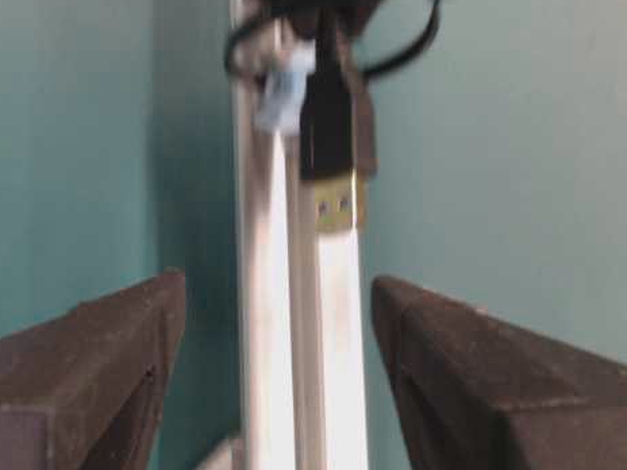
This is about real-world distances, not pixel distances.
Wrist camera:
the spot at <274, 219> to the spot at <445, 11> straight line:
95 millimetres
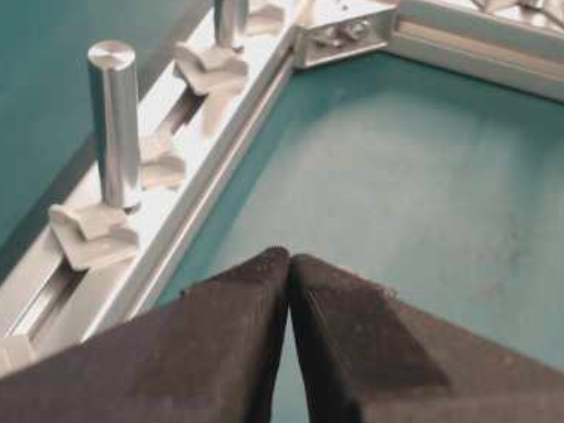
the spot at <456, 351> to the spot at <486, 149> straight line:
255 millimetres
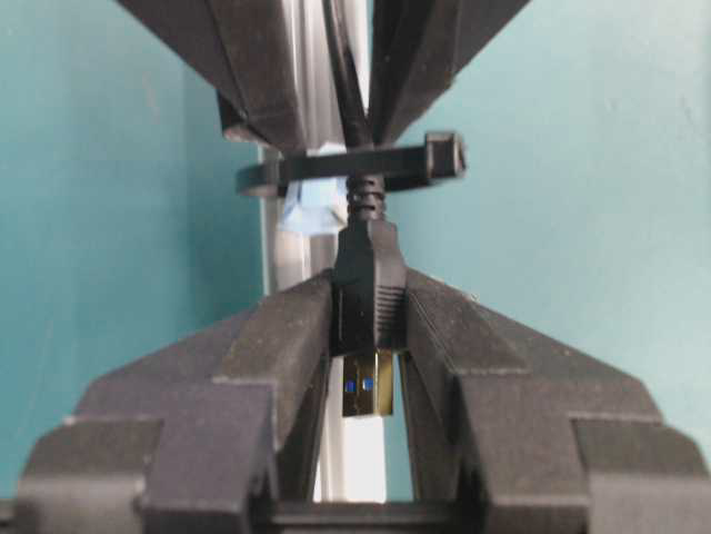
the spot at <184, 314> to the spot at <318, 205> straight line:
58 millimetres
